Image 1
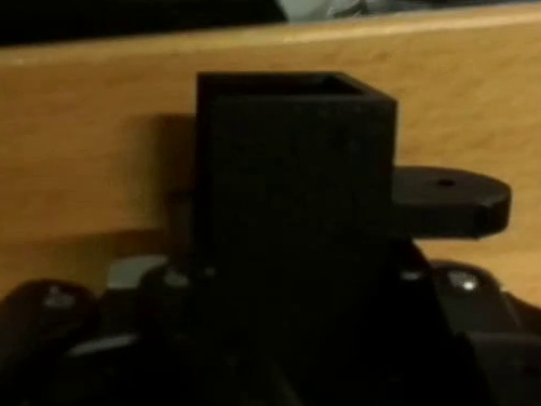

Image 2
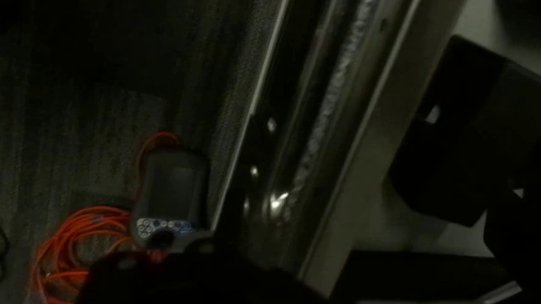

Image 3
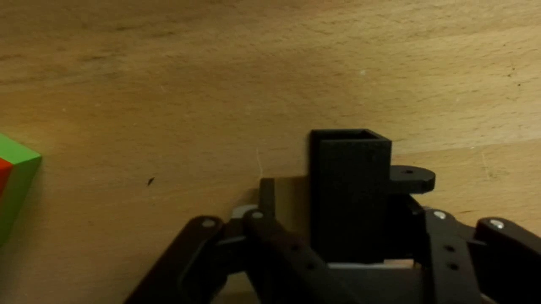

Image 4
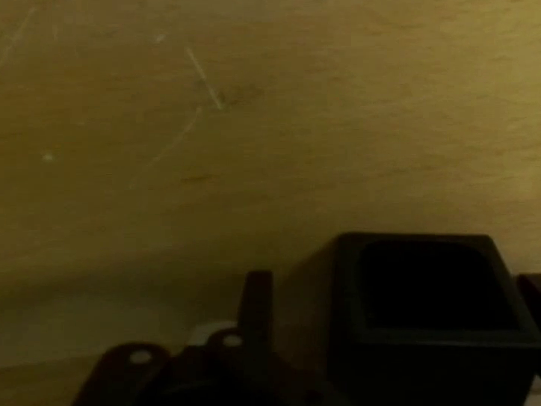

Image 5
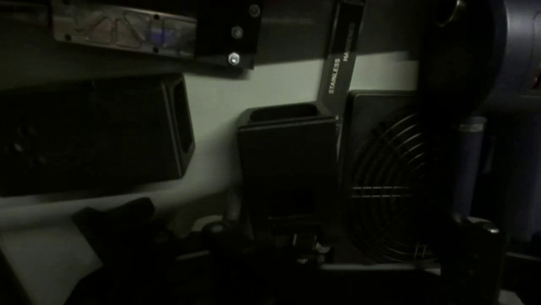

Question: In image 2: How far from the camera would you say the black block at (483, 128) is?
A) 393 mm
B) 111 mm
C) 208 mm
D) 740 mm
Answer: C)

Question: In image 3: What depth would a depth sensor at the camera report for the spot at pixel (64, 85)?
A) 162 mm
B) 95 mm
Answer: A)

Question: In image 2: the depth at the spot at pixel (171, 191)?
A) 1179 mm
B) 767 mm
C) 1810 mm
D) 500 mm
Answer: A)

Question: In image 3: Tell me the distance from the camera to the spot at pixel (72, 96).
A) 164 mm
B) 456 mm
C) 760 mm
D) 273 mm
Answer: A)

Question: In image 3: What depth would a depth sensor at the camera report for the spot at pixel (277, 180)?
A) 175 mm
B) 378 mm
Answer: A)

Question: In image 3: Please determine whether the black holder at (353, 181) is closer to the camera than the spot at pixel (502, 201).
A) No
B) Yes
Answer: B)

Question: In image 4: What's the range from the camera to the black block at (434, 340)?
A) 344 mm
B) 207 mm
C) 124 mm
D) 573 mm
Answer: C)

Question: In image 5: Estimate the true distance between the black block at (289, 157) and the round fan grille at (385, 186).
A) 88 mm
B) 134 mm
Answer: A)

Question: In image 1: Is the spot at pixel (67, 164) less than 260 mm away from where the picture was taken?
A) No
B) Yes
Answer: B)

